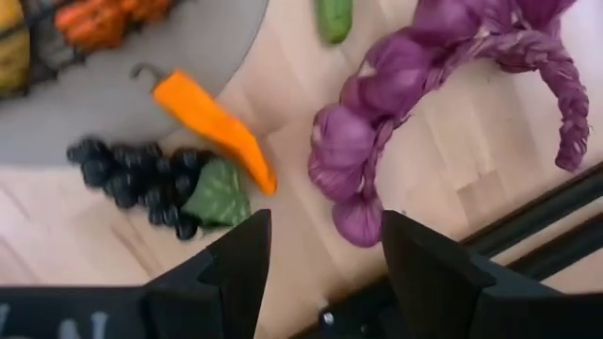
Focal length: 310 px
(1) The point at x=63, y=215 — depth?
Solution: 26.1 centimetres.
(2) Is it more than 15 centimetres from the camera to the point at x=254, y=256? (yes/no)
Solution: No.
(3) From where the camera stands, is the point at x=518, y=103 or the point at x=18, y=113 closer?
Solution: The point at x=18, y=113.
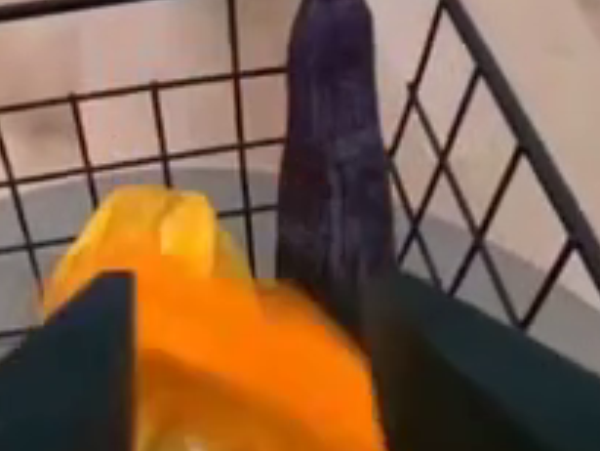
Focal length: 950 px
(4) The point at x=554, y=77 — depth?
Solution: 42.4 centimetres.
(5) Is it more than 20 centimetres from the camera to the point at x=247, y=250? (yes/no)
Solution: Yes.
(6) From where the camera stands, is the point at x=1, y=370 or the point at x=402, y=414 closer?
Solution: The point at x=1, y=370.
